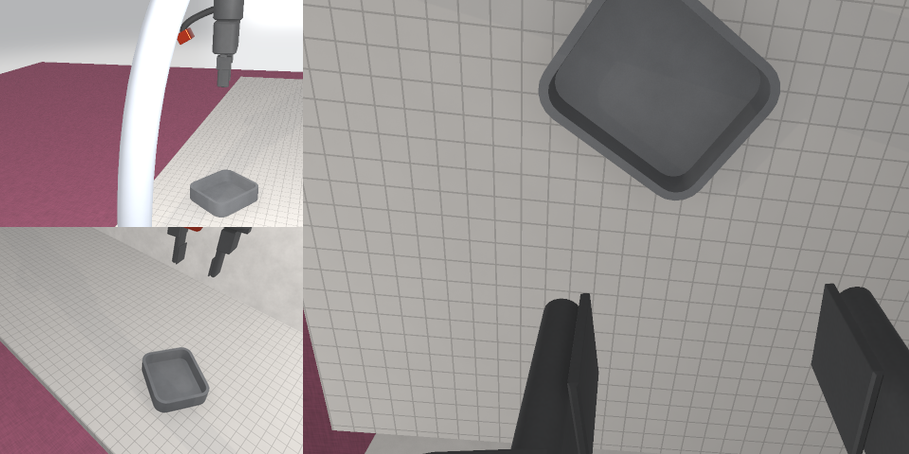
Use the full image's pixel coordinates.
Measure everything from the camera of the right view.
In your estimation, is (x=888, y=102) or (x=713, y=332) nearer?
(x=888, y=102)

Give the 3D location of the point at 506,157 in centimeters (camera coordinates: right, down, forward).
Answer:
(-7.7, -5.4, 40.3)

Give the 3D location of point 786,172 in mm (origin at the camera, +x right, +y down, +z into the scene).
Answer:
(144, -43, 395)

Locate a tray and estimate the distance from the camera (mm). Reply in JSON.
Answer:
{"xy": [659, 89], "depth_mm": 369}

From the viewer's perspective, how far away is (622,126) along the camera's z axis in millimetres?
383

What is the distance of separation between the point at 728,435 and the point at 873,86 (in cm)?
37.3

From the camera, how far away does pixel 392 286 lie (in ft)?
1.53

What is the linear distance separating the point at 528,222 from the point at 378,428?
302 millimetres

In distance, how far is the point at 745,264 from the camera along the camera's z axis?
436mm

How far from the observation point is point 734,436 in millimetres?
534

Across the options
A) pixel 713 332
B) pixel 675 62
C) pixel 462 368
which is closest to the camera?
pixel 675 62

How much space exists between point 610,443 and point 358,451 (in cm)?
138.1

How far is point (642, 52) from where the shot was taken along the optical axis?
0.36 m

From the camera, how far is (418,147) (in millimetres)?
403

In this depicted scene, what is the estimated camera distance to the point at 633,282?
0.45 meters

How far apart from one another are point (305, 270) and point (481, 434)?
23.8 centimetres

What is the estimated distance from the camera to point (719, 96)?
36.8 cm

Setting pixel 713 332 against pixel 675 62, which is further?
pixel 713 332
